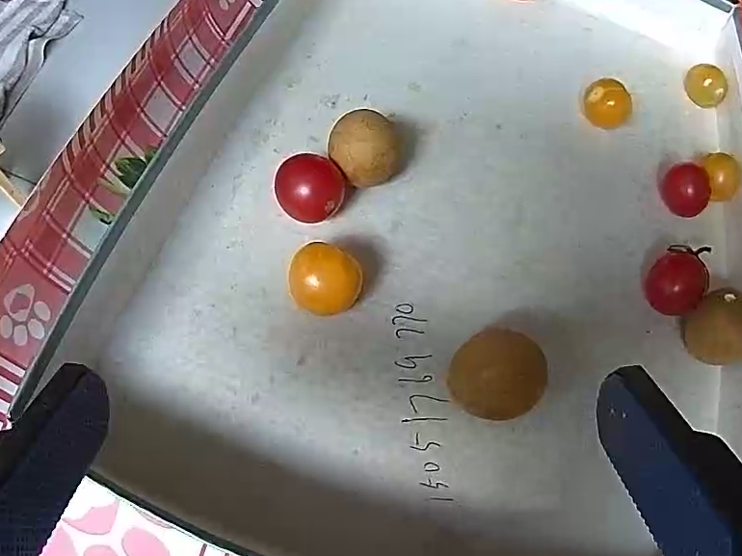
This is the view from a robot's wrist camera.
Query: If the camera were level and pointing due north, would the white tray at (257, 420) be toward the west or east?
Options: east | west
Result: west
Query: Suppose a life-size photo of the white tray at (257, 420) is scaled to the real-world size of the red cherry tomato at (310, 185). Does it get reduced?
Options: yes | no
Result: yes
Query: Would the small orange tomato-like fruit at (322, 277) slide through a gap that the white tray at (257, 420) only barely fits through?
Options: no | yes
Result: yes
